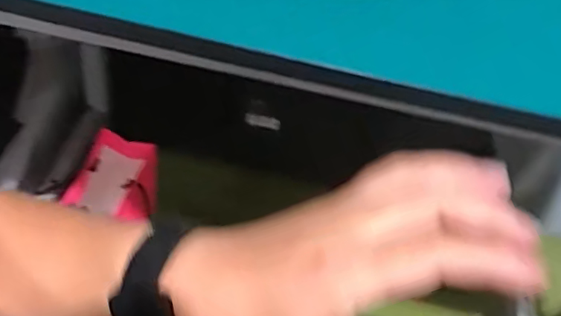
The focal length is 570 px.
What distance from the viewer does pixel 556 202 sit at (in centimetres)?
121.2

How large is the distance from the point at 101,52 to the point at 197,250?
35.80 inches

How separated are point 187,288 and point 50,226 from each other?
96 millimetres

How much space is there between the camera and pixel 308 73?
0.361 m

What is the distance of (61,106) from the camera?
3.773ft

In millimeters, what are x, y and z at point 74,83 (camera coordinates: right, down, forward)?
(-424, -152, 1122)

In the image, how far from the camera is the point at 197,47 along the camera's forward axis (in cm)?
35.4

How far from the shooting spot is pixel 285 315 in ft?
0.754

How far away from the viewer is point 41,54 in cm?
105.1

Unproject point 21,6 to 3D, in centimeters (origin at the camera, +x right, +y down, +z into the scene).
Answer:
(-17.0, -9.9, 35.3)

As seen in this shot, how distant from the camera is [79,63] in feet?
3.570

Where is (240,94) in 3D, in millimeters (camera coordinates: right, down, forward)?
(-88, -133, 1170)

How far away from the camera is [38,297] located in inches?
11.08

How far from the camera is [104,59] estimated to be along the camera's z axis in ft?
3.570
